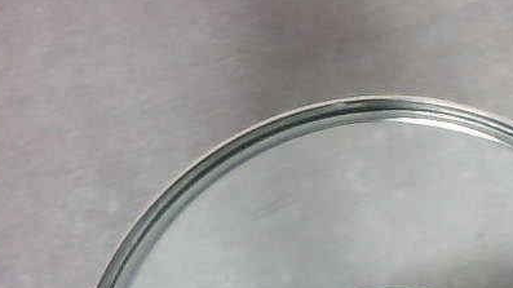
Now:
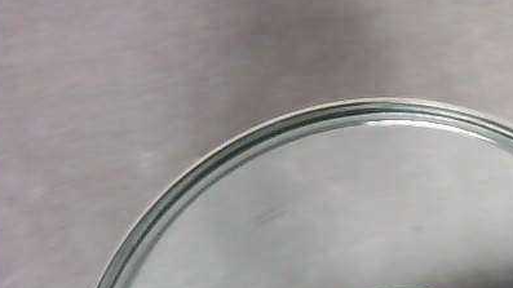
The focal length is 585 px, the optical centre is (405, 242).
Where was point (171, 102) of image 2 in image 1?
[232, 117]
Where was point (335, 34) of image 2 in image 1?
[390, 44]
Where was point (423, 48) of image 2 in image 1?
[478, 55]
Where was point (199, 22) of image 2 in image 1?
[257, 38]
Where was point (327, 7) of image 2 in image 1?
[382, 18]
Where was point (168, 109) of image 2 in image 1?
[230, 124]
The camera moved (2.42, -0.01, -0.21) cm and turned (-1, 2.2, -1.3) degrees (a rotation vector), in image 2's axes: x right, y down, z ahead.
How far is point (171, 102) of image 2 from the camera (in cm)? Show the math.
Same point in image 1: (232, 117)
Lens distortion: small
With the camera's turn undone = (232, 117) rotated by (1, -2.2, 1.3) degrees = (210, 100)
Parallax in x = 210 - 171 = 39 px
Pixels from centre = 210 - 405 = -195 px
Depth = (focal length * move right - pixels from centre * move ahead) / parallax = (585 * 2.42 - (-195) * (-0.21)) / 39 = (1415.7 - 40.95) / 39 = 1374.75 / 39 = 35.2 cm
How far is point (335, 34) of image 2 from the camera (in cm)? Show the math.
Same point in image 1: (390, 44)
Lens distortion: small
With the camera's turn undone = (390, 44) rotated by (1, -2.2, 1.3) degrees = (372, 32)
Parallax in x = 372 - 335 = 37 px
Pixels from centre = 372 - 405 = -33 px
Depth = (focal length * move right - pixels from centre * move ahead) / parallax = (585 * 2.42 - (-33) * (-0.21)) / 37 = (1415.7 - 6.93) / 37 = 1408.77 / 37 = 38.1 cm
